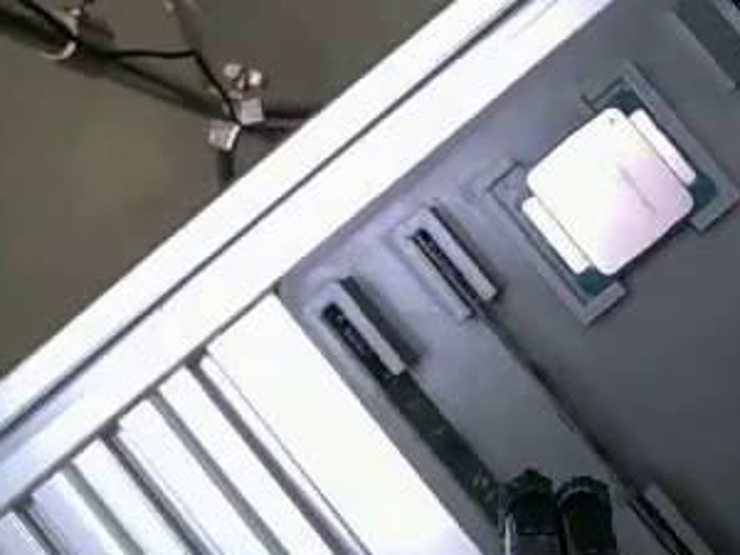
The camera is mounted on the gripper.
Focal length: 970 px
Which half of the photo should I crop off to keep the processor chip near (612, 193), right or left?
left
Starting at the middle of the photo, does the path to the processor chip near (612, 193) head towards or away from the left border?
away from
